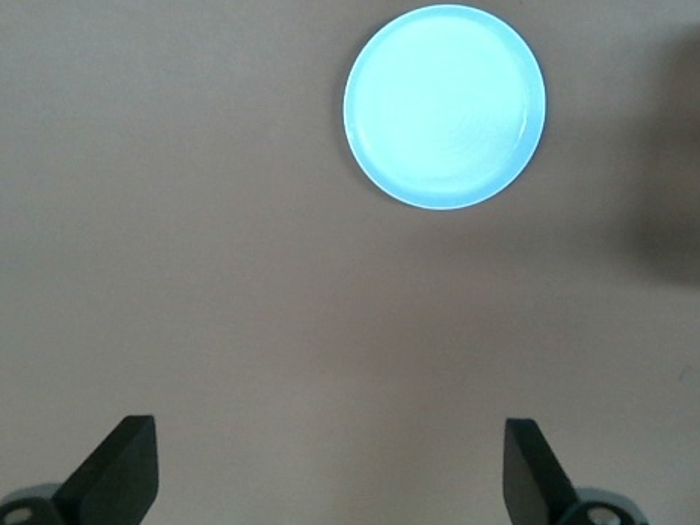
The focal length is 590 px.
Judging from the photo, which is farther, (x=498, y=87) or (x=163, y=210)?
(x=163, y=210)

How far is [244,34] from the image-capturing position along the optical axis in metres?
0.54

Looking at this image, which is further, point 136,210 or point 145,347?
point 145,347

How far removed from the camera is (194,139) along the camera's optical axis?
57.0 centimetres

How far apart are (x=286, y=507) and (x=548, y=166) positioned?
0.47m

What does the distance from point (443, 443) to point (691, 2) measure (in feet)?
1.66

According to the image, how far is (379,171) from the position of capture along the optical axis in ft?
1.85

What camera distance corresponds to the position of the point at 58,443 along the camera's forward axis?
2.218 ft

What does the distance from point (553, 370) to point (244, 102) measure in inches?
16.60

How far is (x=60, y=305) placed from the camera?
0.63 metres

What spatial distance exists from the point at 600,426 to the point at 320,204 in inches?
15.41

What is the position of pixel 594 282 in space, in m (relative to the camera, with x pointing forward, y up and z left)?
(0.599, -0.020, -0.251)

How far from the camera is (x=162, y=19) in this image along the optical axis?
53.7cm

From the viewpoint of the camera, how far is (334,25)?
533mm

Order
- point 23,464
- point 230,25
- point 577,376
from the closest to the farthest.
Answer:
point 230,25 → point 577,376 → point 23,464

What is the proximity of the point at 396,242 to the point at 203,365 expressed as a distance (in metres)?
0.25

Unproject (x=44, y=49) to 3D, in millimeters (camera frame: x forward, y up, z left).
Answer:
(549, 201, 287)

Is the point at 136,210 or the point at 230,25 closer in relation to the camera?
the point at 230,25

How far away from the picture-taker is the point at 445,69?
537 mm

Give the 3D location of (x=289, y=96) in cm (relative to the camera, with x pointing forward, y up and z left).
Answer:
(55.4, 15.8, 5.7)

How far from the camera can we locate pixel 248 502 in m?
0.69

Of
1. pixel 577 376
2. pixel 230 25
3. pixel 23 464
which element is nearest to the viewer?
pixel 230 25

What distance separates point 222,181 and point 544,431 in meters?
0.44
